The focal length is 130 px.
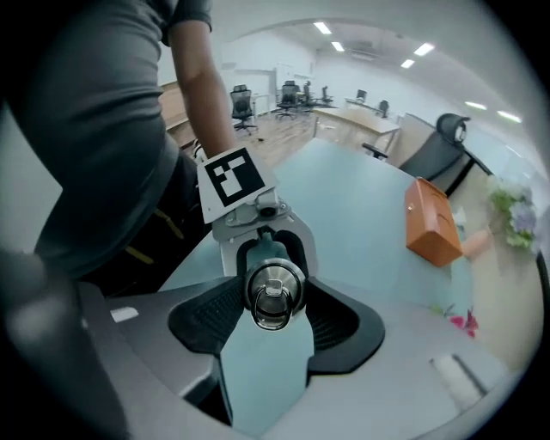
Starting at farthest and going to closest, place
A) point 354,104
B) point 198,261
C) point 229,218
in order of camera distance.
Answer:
point 354,104, point 198,261, point 229,218

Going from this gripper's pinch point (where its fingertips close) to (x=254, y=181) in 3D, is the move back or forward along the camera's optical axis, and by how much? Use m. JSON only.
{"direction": "forward", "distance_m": 0.031}

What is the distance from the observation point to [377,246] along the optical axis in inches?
9.83

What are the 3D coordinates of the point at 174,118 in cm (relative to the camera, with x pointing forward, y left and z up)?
(164.5, 182.4, 174.7)

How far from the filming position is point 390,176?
41.2 centimetres

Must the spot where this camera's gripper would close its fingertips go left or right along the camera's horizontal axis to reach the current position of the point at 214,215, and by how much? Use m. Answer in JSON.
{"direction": "left", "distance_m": 0.057}

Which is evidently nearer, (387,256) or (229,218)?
(229,218)

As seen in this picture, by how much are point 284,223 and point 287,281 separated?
8.4 cm

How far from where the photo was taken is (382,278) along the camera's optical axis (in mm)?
206

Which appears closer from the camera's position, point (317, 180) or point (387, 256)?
point (387, 256)

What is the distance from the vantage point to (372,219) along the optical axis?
294mm

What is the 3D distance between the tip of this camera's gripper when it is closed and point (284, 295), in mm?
28

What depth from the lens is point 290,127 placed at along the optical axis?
2884 millimetres

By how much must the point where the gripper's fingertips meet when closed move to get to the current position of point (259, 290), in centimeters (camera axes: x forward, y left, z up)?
(-2.2, 0.5, -0.2)

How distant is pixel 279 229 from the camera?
0.164 meters

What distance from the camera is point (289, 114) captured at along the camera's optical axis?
346.7cm

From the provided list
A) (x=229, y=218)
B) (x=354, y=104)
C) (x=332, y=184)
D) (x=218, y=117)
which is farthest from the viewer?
(x=354, y=104)

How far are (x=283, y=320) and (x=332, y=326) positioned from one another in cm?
3.7

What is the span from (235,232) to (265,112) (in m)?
4.500

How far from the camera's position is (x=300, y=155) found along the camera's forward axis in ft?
1.564

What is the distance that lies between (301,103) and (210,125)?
4944 millimetres

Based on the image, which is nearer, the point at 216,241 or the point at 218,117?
the point at 216,241

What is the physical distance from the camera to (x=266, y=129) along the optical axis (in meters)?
2.816

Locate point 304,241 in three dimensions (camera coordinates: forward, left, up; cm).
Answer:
(16.3, -3.7, -3.5)

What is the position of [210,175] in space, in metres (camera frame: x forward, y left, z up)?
(0.126, 0.070, 0.042)

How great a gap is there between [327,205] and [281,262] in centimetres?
26.7

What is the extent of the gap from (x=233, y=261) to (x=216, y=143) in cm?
20.1
